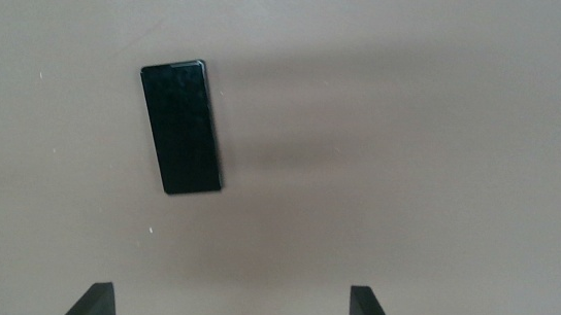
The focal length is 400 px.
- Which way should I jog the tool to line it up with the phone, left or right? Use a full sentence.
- The side of the gripper that the phone is on is the left.
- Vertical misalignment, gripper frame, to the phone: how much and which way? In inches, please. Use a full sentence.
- In the wrist camera image, the vertical offset of the phone from the gripper's pointing line is 2.0 in up.
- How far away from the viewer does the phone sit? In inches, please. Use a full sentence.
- In this image, the depth of the phone is roughly 18.3 in.
